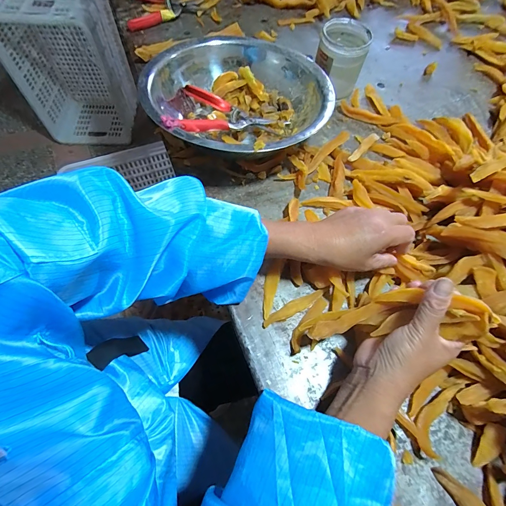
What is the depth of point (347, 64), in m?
0.49
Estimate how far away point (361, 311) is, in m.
0.30
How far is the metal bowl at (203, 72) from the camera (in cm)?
46.4
